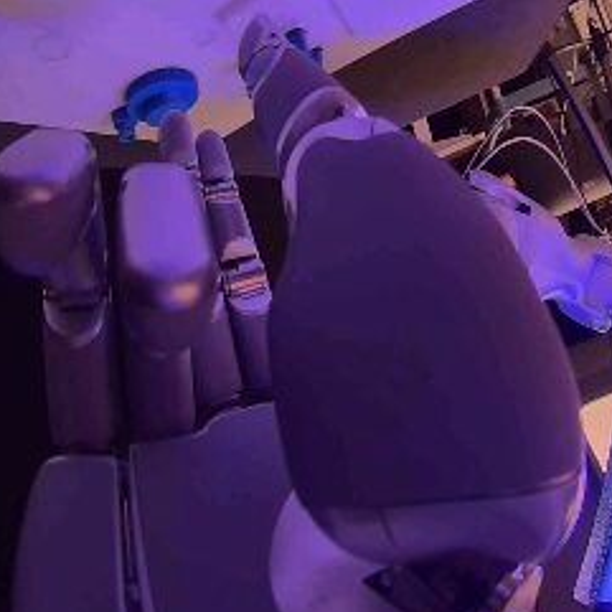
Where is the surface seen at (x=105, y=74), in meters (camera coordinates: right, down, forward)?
(-0.142, -0.121, 0.188)

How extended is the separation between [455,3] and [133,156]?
36.4 centimetres

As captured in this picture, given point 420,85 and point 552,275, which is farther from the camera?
point 420,85

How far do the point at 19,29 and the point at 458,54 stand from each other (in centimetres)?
48.2

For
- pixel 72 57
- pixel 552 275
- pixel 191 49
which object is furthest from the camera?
pixel 552 275

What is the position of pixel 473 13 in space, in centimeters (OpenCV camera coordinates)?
(18.5, -24.0, 28.0)

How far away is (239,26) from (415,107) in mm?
469

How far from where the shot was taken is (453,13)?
27.1 cm

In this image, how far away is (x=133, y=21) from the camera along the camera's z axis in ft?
0.501

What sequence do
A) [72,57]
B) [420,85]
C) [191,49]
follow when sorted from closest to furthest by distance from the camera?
[72,57] < [191,49] < [420,85]

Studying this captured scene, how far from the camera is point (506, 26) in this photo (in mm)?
333

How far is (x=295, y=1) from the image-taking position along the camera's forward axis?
7.38 inches

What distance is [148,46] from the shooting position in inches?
7.09

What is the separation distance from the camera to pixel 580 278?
1.296ft

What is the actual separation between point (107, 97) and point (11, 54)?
0.091m

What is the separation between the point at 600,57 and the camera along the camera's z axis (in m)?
0.511

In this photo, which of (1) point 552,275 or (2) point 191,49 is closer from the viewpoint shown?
(2) point 191,49

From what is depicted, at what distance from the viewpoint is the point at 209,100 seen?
283 millimetres

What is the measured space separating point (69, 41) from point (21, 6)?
0.041 m

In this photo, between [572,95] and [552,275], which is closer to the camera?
[552,275]

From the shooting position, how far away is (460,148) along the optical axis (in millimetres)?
1504

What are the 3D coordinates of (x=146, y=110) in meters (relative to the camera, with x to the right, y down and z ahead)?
(-0.125, -0.116, 0.227)

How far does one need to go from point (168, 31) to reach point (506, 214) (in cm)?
35.5
